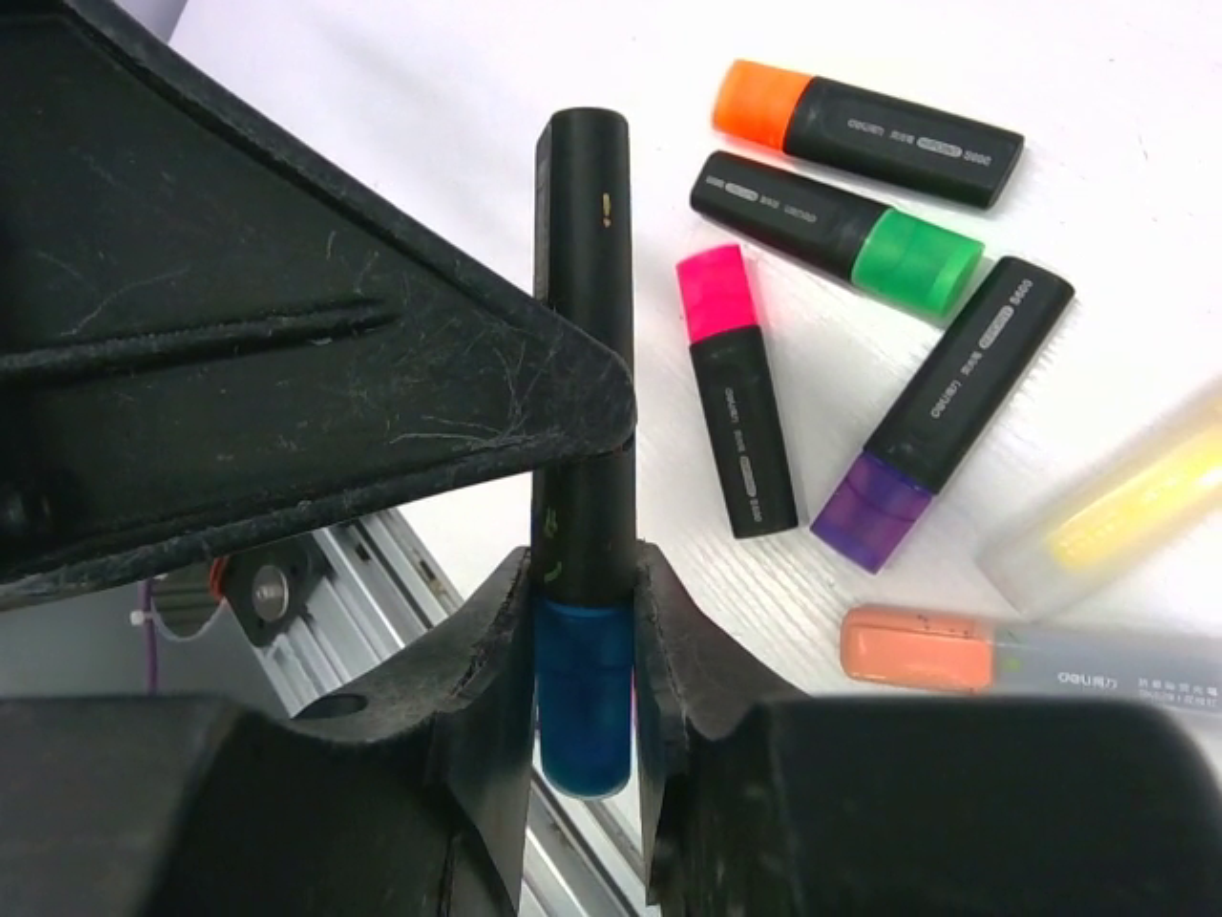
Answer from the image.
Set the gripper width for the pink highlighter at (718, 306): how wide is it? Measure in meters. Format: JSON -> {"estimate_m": 0.026}
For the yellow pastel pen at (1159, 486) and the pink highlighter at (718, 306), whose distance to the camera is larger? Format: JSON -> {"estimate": "pink highlighter"}
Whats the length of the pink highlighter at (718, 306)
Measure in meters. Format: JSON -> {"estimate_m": 0.103}
